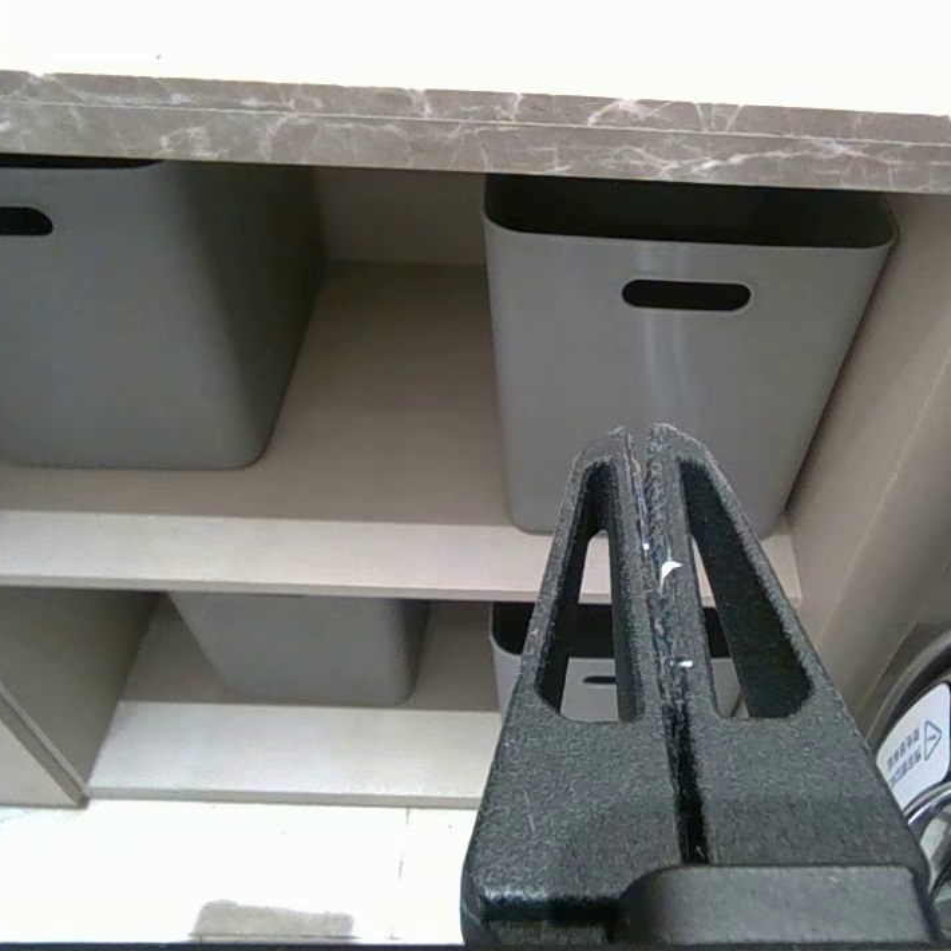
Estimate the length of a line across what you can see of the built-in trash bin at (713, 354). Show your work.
True span: about 23.1 cm
Endpoints: (497, 353), (845, 355)
Span in the image = sqrt((845 - 497)^2 + (355 - 353)^2) = 348 px
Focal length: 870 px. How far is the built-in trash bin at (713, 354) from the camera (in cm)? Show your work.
Depth = focal length * true span / span in the image = 870 * 23.1 / 348 = 57.8 cm
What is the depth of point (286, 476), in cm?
77.4
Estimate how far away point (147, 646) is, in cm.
111.4
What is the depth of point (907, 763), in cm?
48.5
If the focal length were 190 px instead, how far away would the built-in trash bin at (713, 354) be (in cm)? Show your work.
Depth = focal length * true span / span in the image = 190 * 23.1 / 348 = 12.6 cm
